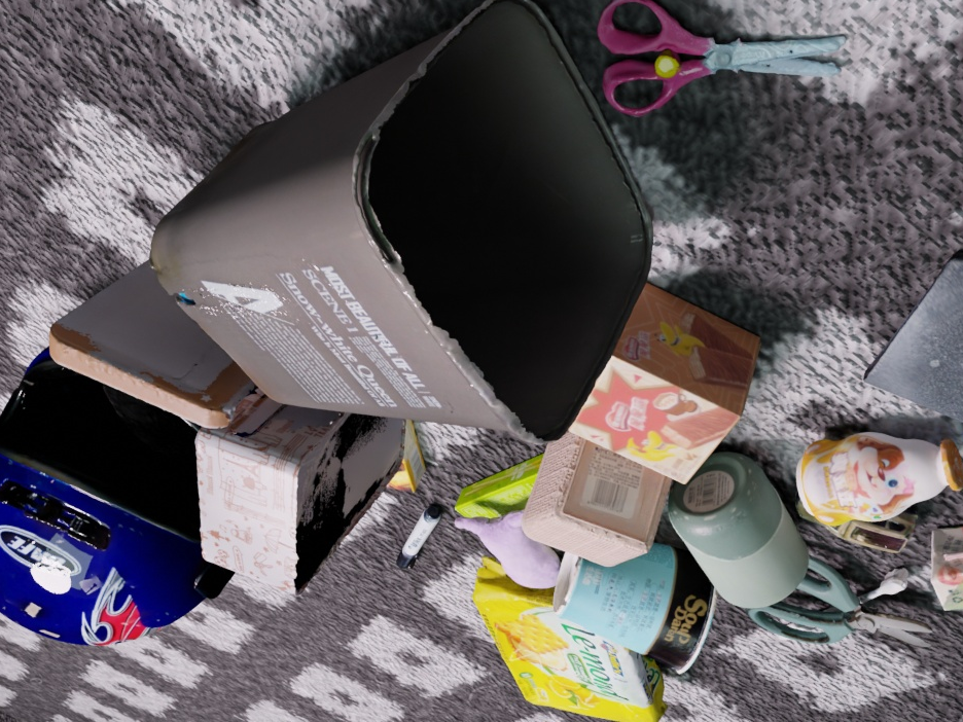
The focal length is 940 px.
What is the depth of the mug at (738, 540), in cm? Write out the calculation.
Edge pixels: (698, 468), (788, 595)
True size across the view: about 12.4 cm
Apparent size = sqrt((788 - 698)^2 + (595 - 468)^2) = 156 px
Distance from the camera = focal length * true size / apparent size = 940 * 12.4 / 156 = 74.7 cm
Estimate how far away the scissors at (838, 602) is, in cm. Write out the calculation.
Edge pixels: (748, 609), (931, 631)
True size across the view: about 15.8 cm
Apparent size = sqrt((931 - 748)^2 + (631 - 609)^2) = 184 px
Distance from the camera = focal length * true size / apparent size = 940 * 15.8 / 184 = 80.7 cm
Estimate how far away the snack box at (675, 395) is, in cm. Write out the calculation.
Edge pixels: (708, 311), (633, 461)
True size across the view: about 11.6 cm
Apparent size = sqrt((708 - 633)^2 + (461 - 311)^2) = 168 px
Distance from the camera = focal length * true size / apparent size = 940 * 11.6 / 168 = 64.9 cm
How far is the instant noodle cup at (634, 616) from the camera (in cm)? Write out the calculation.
Edge pixels: (563, 557), (710, 625)
True size across the view: about 14.0 cm
Apparent size = sqrt((710 - 563)^2 + (625 - 557)^2) = 162 px
Distance from the camera = focal length * true size / apparent size = 940 * 14.0 / 162 = 81.2 cm
